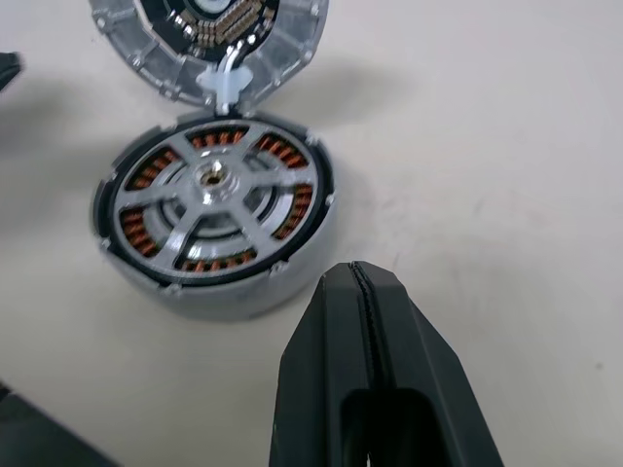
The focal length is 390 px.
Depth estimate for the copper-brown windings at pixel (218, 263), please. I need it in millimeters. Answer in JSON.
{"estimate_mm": 141}

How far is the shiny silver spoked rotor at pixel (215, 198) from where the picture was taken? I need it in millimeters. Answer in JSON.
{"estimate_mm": 156}

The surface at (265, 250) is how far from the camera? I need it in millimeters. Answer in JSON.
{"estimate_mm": 141}

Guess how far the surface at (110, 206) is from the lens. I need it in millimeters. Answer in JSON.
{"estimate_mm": 154}

